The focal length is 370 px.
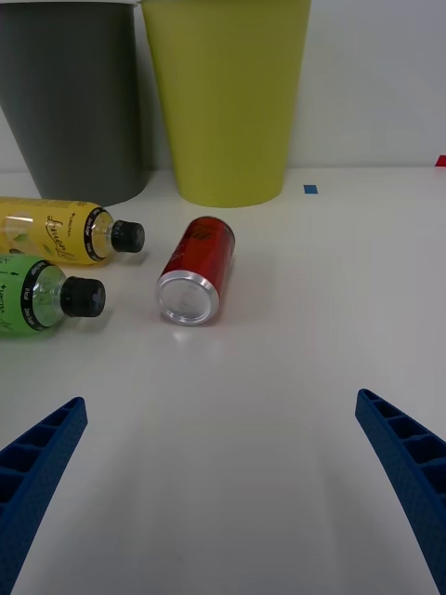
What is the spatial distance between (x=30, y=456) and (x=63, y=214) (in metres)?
0.286

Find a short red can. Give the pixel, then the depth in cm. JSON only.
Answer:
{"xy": [195, 271], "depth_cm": 27.5}

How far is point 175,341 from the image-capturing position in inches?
11.36

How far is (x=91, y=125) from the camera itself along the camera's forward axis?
45.2cm

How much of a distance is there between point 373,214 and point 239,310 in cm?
26.2

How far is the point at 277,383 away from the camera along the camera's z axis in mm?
252

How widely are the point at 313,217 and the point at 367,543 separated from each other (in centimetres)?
37.1

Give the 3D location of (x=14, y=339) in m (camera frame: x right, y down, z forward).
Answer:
(-0.170, 0.034, 0.296)

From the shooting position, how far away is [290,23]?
14.93 inches

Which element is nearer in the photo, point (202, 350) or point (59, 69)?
point (202, 350)

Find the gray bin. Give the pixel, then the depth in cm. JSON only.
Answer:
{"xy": [75, 98], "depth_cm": 42.5}

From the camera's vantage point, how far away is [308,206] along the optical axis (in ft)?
1.621

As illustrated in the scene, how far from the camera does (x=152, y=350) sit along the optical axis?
0.924ft

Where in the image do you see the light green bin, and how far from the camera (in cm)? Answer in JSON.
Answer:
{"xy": [228, 98], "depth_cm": 40.8}

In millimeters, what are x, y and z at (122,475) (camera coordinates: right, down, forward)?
(-56, 99, 202)

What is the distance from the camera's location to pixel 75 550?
0.569 ft

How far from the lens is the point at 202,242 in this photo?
0.308 m

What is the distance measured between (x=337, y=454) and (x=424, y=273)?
22.6 cm

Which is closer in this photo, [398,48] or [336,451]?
[336,451]

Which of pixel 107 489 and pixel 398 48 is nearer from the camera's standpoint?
pixel 107 489
